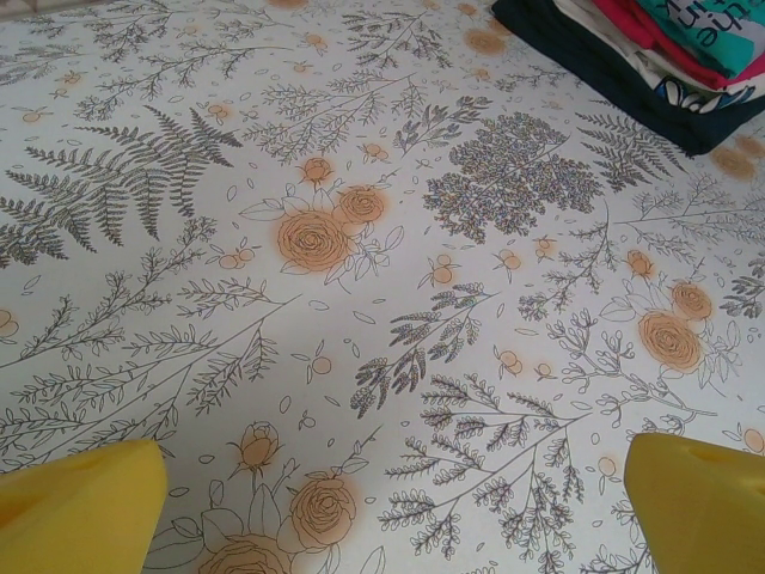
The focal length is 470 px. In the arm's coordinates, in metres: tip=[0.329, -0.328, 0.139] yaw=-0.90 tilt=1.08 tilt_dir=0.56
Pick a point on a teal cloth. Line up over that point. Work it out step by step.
Teal cloth: pixel (723, 30)
Going straight down, the gripper lands at: (340, 538)
Gap right in the image ≈ 0.260 m
Gap up in the image ≈ 0.326 m
Image right, in the arm's axes = (cos(yaw), sin(yaw)) = (cos(-0.90), sin(-0.90)) = (0.622, -0.783)
Image up, in the arm's axes = (-sin(yaw), cos(yaw)) = (0.783, 0.622)
Move = gap right * image right + gap up * image up = 0.260 * (0.622, -0.783) + 0.326 * (0.783, 0.622) = (0.417, -0.001) m
Target = tip + move = (0.329, -0.328) + (0.417, -0.001) = (0.746, -0.329) m
Length of the move = sqrt(0.417^2 + (-0.001)^2) = 0.417 m
Lined up to begin with (within 0.02 m)? 0.417 >= 0.02, so no
